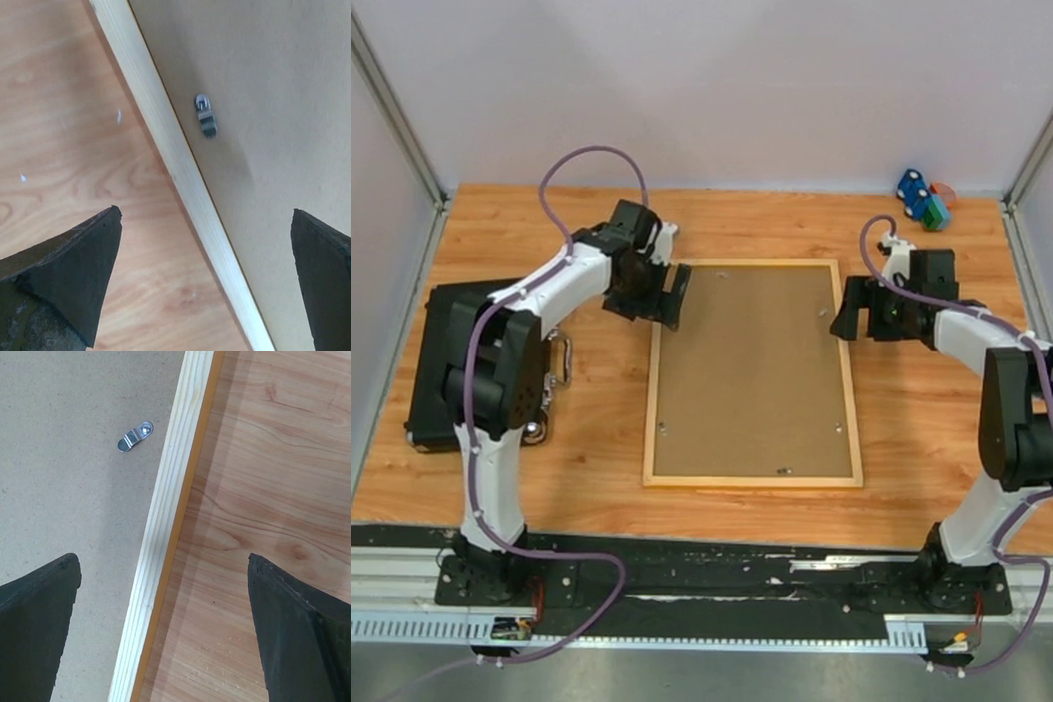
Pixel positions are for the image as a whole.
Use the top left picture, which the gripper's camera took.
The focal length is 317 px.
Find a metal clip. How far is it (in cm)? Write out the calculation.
Position in the image: (205, 116)
Edge pixels: (200, 93), (211, 138)
Span in pixels = √((211 - 200)² + (138 - 93)²) = 46 px
Physical span ≈ 2.4 cm
Depth = focal length · physical span / span in pixels = 317 · 2.4 / 46 = 16.5 cm
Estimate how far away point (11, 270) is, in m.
0.075
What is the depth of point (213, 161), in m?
0.181
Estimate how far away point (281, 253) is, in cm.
21.5
